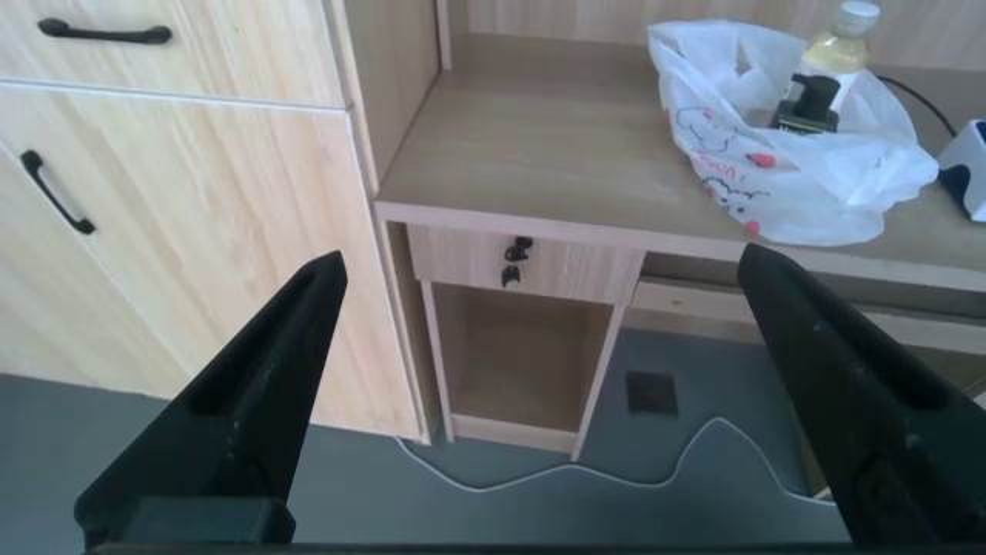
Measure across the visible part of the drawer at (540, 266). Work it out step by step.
Real size: about 28.1 cm
Opposite edges: (412, 252), (637, 278)
Size in the image = sqrt((637 - 412)^2 + (278 - 252)^2) = 226 px
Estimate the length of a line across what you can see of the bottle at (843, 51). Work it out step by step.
Real size: about 5.8 cm
Opposite edges: (817, 36), (865, 64)
Size in the image = sqrt((865 - 817)^2 + (64 - 36)^2) = 56 px
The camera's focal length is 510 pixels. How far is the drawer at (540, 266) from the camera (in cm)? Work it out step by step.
Depth = focal length * real size / size in the image = 510 * 28.1 / 226 = 63.4 cm
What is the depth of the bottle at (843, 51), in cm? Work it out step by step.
Depth = focal length * real size / size in the image = 510 * 5.8 / 56 = 52.8 cm
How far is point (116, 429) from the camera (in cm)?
105.7
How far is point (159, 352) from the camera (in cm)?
87.3
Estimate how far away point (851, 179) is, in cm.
48.8
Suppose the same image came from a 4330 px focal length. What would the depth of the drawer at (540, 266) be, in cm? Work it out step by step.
Depth = focal length * real size / size in the image = 4330 * 28.1 / 226 = 538.4 cm
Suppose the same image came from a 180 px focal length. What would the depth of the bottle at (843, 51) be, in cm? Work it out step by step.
Depth = focal length * real size / size in the image = 180 * 5.8 / 56 = 18.6 cm
